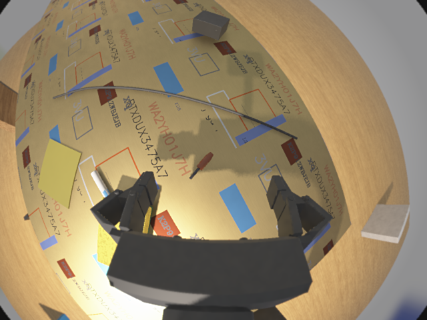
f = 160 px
Say whether the tile at (x=58, y=172) sits closer to the lens than the block at (x=210, y=24) does.
Yes.
How far from the block at (x=210, y=24) is the plug at (x=202, y=164)?
24.8 cm.
Is the spot at (x=266, y=132) or is the plug at (x=202, y=164) the farther one from the camera?
The spot at (x=266, y=132).
Figure out whether the battery at (x=100, y=183) or the spot at (x=335, y=274) is nearer the camera.
The battery at (x=100, y=183).
What depth does the camera see the spot at (x=210, y=64) at?
23.6 cm.
